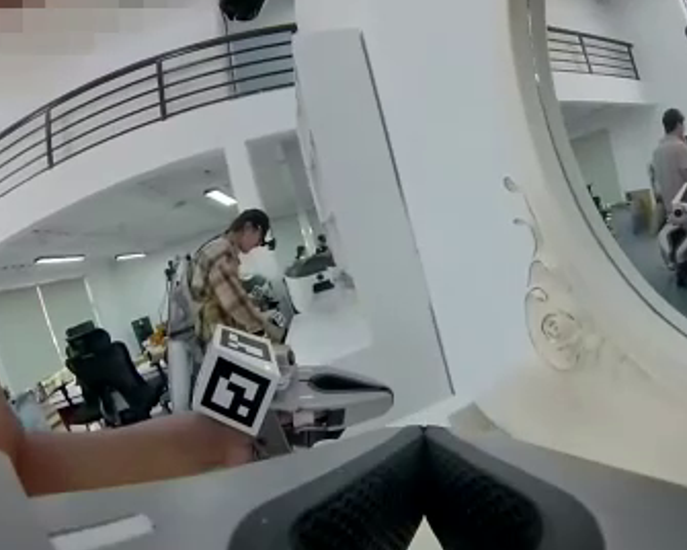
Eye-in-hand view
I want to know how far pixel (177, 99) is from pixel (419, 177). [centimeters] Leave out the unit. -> 320.0
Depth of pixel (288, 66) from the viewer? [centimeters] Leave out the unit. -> 290.5
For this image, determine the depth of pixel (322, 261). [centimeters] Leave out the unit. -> 240.0
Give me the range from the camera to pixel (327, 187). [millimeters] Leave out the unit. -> 1043
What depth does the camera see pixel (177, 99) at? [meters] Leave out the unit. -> 2.904
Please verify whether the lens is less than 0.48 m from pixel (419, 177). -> nope
